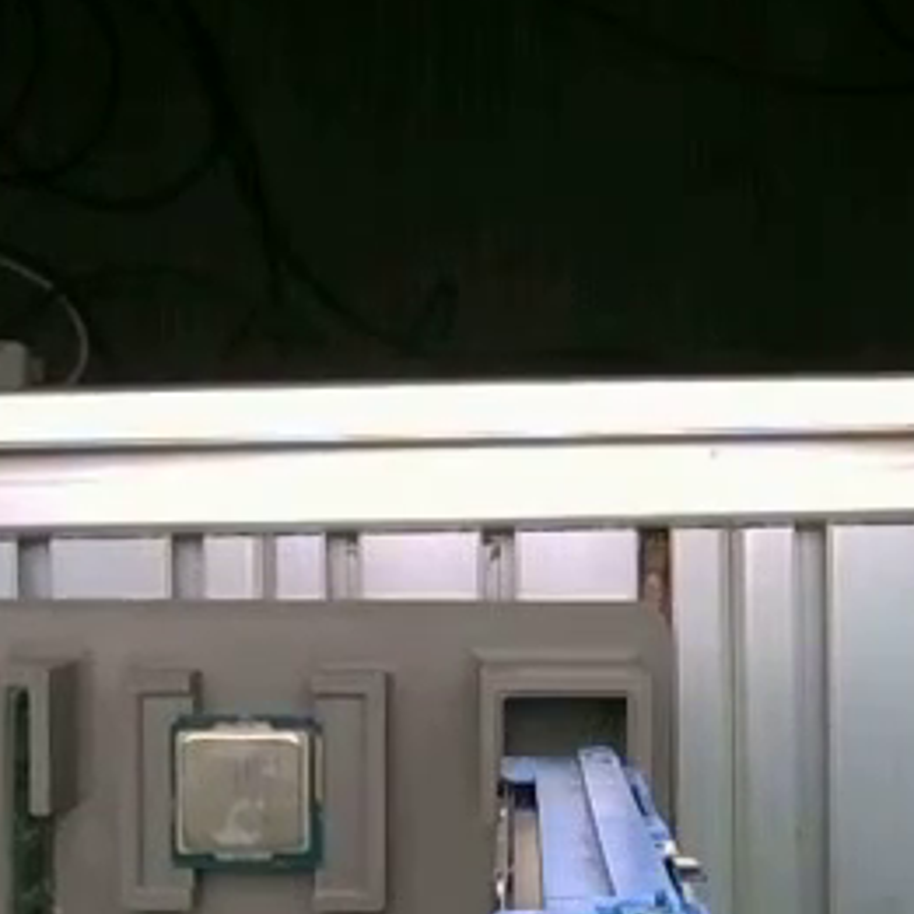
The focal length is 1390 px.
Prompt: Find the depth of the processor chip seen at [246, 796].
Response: Roughly 336 millimeters.

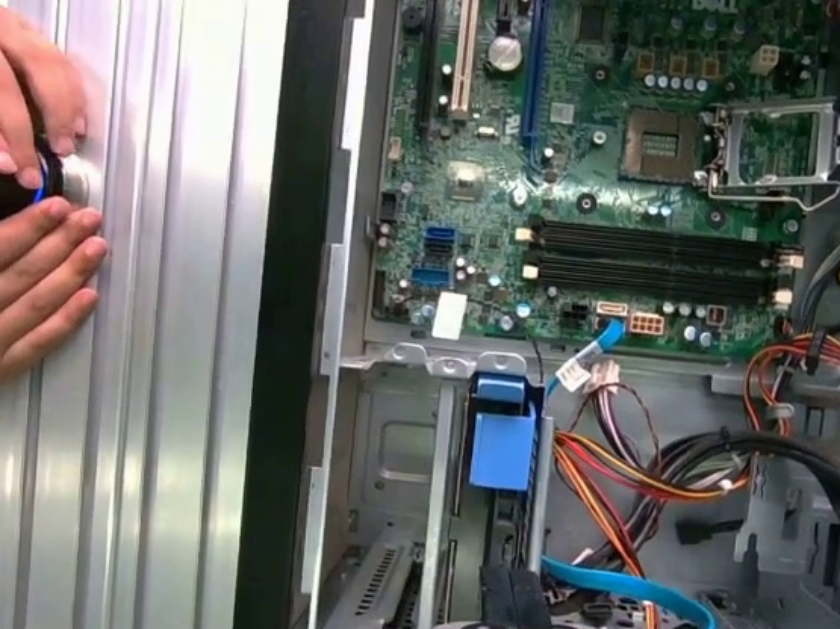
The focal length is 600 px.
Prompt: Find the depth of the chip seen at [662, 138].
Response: Roughly 343 millimeters.

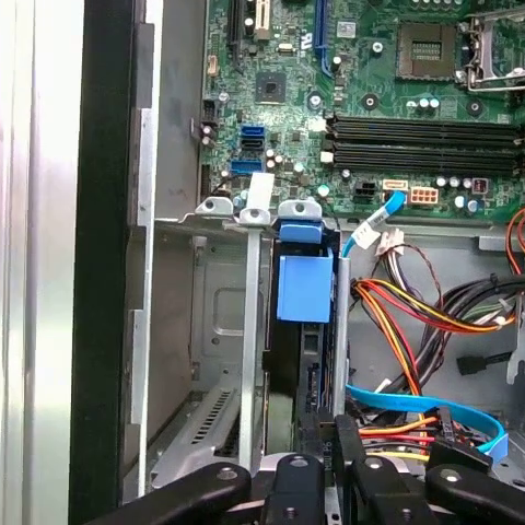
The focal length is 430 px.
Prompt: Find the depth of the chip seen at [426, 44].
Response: Roughly 304 millimeters.

